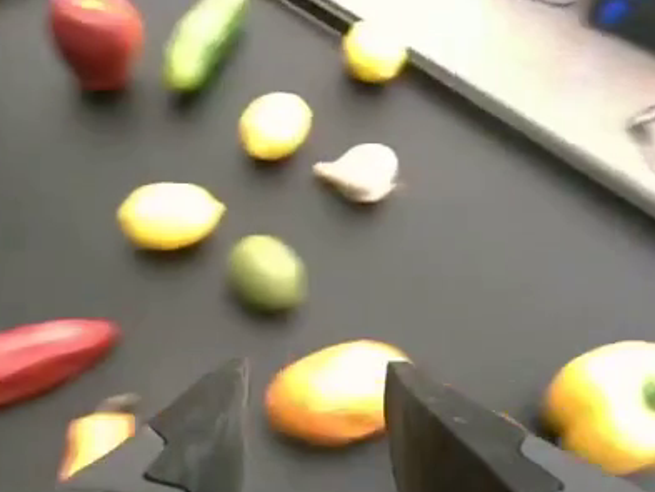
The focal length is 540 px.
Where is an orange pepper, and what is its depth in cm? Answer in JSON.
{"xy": [337, 392], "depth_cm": 32.2}
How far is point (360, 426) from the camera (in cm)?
32.7
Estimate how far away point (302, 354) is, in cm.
39.9
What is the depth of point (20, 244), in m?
0.432
